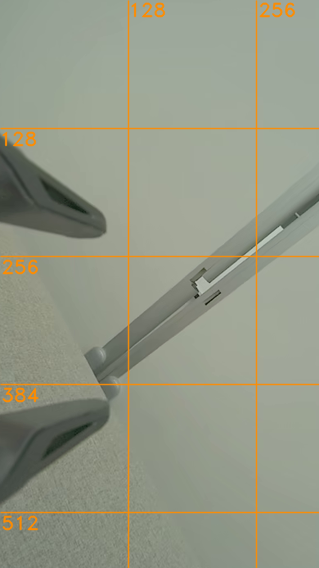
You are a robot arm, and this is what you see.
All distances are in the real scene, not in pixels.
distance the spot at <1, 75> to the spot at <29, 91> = 13cm
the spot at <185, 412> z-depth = 72cm
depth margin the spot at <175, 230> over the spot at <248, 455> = 13cm
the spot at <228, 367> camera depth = 70cm
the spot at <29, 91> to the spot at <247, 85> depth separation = 23cm
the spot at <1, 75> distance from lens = 106cm
